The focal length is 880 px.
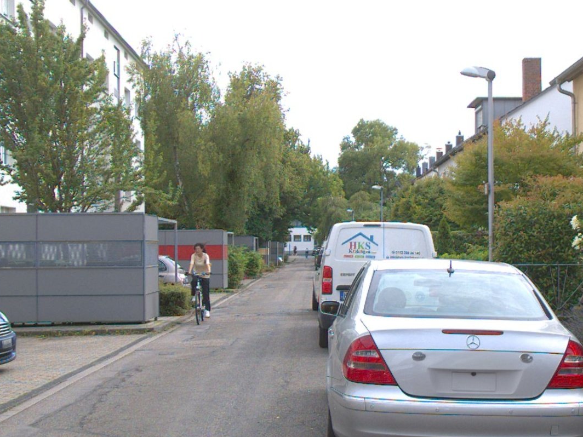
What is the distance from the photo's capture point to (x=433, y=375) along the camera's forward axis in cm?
537

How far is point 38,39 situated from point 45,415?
15.3 m

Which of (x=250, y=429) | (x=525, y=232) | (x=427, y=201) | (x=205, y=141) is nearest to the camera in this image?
(x=250, y=429)

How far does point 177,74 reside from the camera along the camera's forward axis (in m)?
50.4

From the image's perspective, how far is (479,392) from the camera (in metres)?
5.36

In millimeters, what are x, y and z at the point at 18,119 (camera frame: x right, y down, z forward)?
(-7324, -2539, 24529)

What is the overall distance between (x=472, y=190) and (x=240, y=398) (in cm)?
1182

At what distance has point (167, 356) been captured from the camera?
13.7 metres

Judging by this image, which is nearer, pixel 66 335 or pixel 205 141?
pixel 66 335

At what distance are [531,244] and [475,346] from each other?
995cm

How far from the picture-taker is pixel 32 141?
74.7ft

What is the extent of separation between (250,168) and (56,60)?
25702mm

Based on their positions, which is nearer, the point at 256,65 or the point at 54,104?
the point at 54,104

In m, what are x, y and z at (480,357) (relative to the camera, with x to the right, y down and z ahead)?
(1.17, 0.82, 5.40)

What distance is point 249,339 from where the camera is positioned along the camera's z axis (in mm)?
15678

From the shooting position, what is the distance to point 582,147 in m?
23.4

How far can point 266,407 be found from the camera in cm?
867

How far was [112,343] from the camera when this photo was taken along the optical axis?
53.6 feet

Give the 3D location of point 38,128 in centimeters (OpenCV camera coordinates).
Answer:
(-632, -215, 2281)

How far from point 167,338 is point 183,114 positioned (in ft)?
105

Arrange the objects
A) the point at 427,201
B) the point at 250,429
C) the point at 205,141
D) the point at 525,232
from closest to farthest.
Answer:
the point at 250,429
the point at 525,232
the point at 427,201
the point at 205,141

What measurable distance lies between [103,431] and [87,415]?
34.5 inches

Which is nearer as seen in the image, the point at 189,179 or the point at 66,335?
the point at 66,335
